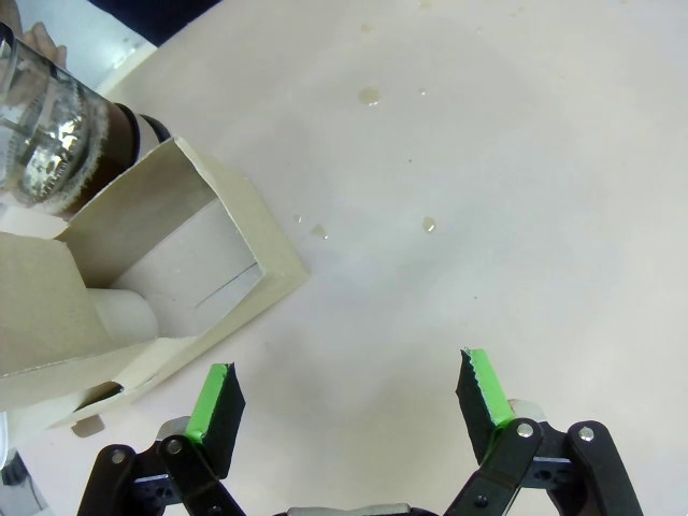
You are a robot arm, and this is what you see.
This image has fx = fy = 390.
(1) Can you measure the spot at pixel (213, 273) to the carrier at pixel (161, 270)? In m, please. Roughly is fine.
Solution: 0.04 metres
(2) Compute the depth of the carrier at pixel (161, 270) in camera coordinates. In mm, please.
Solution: 261 millimetres
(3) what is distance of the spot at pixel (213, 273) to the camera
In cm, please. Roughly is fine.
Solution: 26 centimetres
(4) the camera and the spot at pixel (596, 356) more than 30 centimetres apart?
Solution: Nope
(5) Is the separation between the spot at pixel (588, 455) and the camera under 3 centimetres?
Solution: Nope
